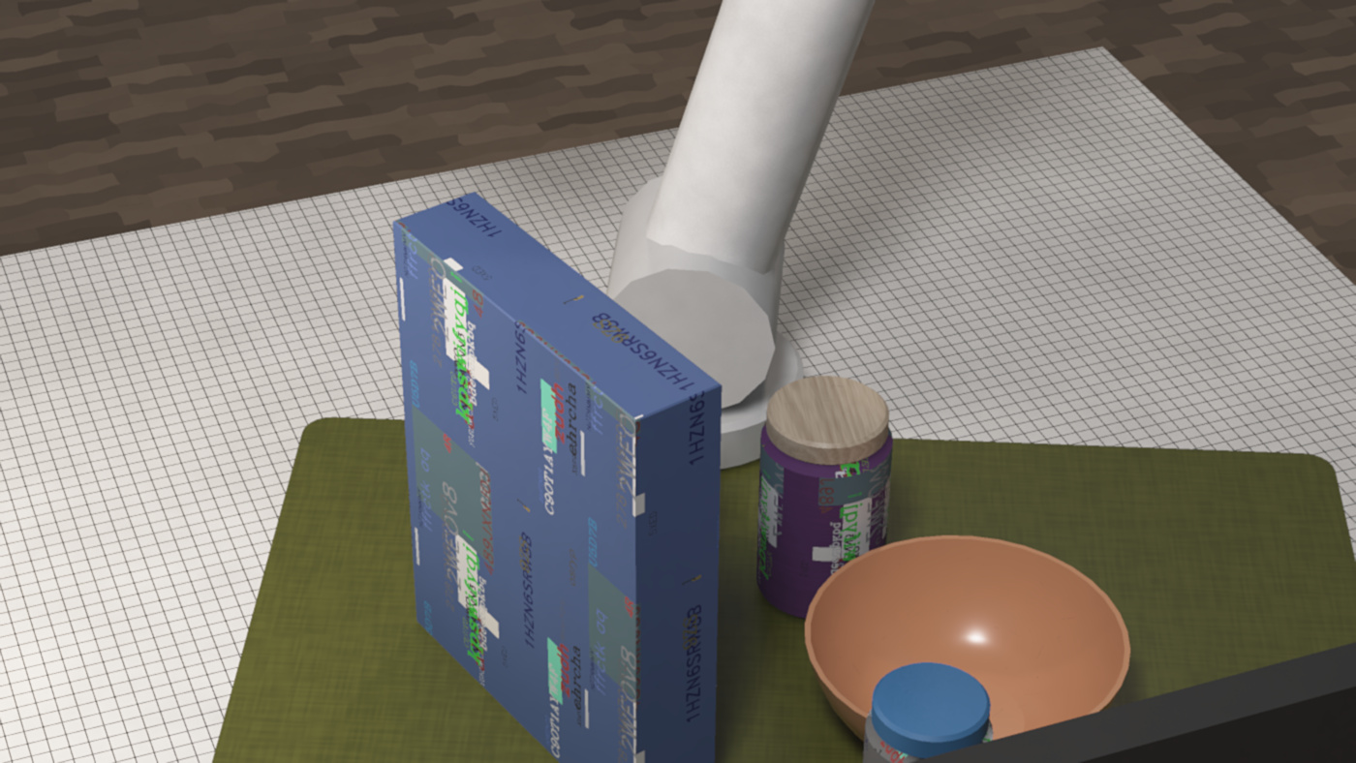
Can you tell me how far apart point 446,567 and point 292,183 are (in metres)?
2.168

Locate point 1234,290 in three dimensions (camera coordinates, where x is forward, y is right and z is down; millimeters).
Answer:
(1888, 374, -61)

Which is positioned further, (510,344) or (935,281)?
(935,281)

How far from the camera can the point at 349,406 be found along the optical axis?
1774 millimetres

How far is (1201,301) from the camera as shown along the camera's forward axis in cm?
187.7

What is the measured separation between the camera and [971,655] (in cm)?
157.0

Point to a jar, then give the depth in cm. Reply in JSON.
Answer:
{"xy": [819, 485], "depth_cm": 154.2}

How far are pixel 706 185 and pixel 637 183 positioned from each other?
0.365m

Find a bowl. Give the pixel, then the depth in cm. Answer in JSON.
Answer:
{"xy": [971, 625], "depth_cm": 157.4}

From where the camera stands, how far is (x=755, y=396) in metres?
1.725

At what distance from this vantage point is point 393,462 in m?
1.726

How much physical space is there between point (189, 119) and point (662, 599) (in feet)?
8.291

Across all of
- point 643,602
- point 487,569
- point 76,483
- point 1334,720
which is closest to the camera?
point 1334,720

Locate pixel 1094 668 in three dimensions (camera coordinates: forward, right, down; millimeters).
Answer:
(1524, 225, 156)

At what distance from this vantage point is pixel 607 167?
2.013 meters

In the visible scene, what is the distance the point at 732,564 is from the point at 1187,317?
0.402 meters

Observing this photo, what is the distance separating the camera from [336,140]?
3736mm

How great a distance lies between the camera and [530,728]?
1.524m

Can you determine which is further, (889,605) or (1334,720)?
(889,605)
